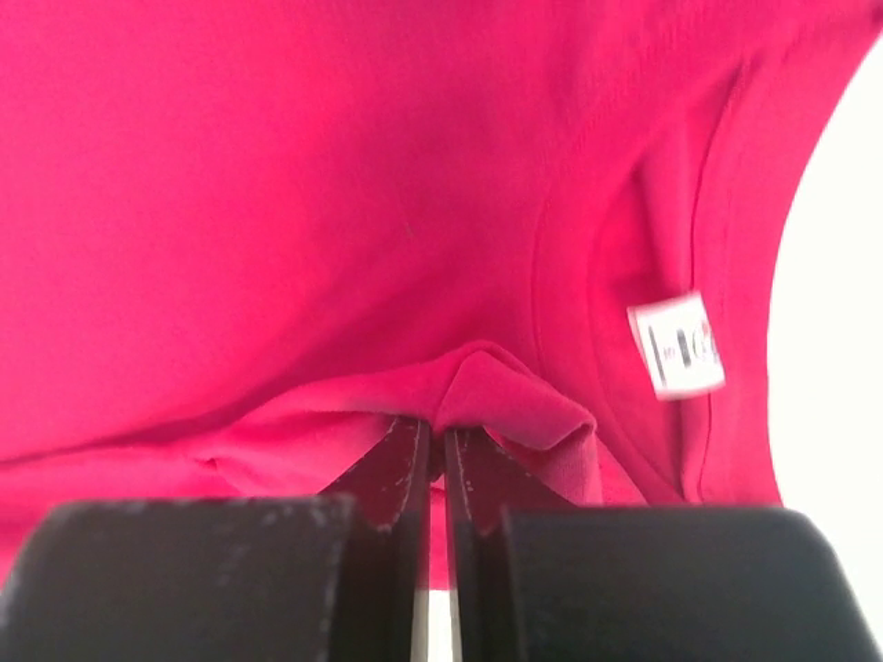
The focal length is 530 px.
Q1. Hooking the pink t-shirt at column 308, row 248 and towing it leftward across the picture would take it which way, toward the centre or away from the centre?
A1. Away from the centre.

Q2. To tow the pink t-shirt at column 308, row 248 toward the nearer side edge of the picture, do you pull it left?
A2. Yes.

